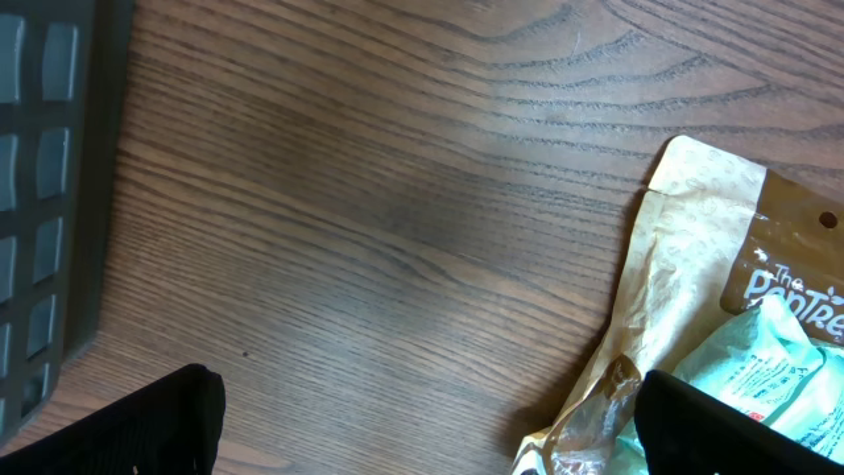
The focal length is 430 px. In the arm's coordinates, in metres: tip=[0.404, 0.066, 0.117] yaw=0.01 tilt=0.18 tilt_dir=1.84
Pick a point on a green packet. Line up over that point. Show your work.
Green packet: pixel (760, 367)
Where the gripper would land: (433, 237)
Offset right in the picture ≈ 0.125 m
Offset up in the picture ≈ -0.031 m
Picture right, in the arm's axes = (cos(yaw), sin(yaw)) = (cos(0.01), sin(0.01)) = (1.000, 0.010)
Picture up, in the arm's axes = (-sin(yaw), cos(yaw)) = (-0.010, 1.000)
Move = offset right × picture right + offset up × picture up = 0.125 × (1.000, 0.010) + (-0.031) × (-0.010, 1.000) = (0.125, -0.030) m
Goal = tip + move = (0.404, 0.066) + (0.125, -0.030) = (0.529, 0.036) m
Length of the move = √(0.125² + (-0.030)²) = 0.129 m
Lined up to begin with (within 0.02 m)? 0.129 ≥ 0.02, so no
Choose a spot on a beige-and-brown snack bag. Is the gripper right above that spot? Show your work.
Beige-and-brown snack bag: pixel (736, 231)
Where the gripper would land: (433, 237)
Offset right in the picture ≈ 0.134 m
Offset up in the picture ≈ 0.011 m
Picture right, in the arm's axes = (cos(yaw), sin(yaw)) = (cos(0.01), sin(0.01)) = (1.000, 0.010)
Picture up, in the arm's axes = (-sin(yaw), cos(yaw)) = (-0.010, 1.000)
Move = offset right × picture right + offset up × picture up = 0.134 × (1.000, 0.010) + 0.011 × (-0.010, 1.000) = (0.134, 0.012) m
Goal = tip + move = (0.404, 0.066) + (0.134, 0.012) = (0.538, 0.078) m
Length of the move = √(0.134² + 0.012²) = 0.135 m
Lined up (within 0.02 m)? 0.135 ≥ 0.02, so no
